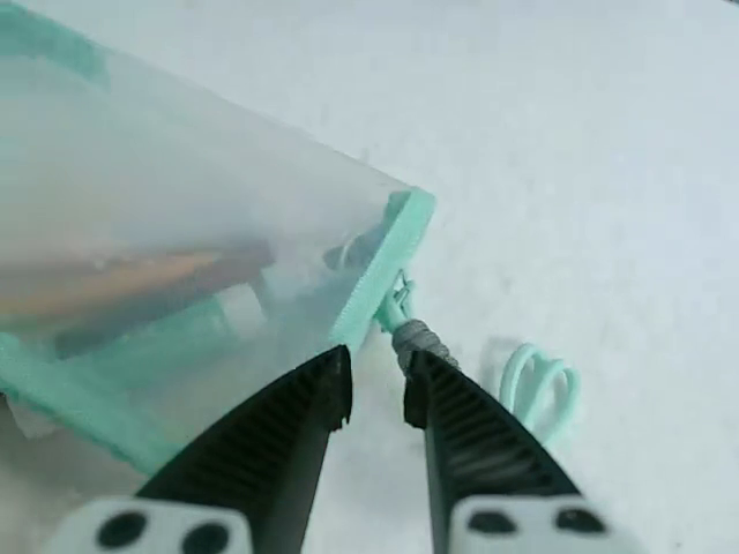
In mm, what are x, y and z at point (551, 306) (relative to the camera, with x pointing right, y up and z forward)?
(80, -14, 244)

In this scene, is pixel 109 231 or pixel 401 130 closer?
pixel 109 231

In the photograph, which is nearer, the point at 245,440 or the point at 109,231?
the point at 245,440

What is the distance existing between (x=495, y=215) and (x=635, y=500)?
139 millimetres

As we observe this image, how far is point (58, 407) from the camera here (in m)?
0.146

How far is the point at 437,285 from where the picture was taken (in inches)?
9.30

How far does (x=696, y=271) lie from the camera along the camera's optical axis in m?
0.273

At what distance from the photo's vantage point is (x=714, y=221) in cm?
29.2

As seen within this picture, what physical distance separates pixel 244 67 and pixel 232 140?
4.8cm

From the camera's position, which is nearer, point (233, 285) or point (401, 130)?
point (233, 285)

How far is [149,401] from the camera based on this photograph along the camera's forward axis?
0.184 m

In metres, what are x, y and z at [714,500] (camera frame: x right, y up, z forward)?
(0.142, -0.095, 0.221)

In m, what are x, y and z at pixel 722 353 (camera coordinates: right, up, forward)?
(0.166, -0.037, 0.254)

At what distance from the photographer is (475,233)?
25.3 centimetres

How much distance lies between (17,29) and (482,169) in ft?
0.775

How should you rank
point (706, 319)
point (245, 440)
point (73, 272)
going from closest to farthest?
point (245, 440), point (73, 272), point (706, 319)

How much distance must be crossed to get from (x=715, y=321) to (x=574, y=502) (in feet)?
0.746

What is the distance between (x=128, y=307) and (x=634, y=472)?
21.5cm

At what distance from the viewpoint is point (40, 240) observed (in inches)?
8.09

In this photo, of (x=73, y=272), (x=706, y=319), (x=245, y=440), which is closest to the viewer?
(x=245, y=440)

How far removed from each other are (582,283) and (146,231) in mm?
200

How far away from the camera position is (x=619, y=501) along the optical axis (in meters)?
0.212

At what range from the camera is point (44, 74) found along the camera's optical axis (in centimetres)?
24.0
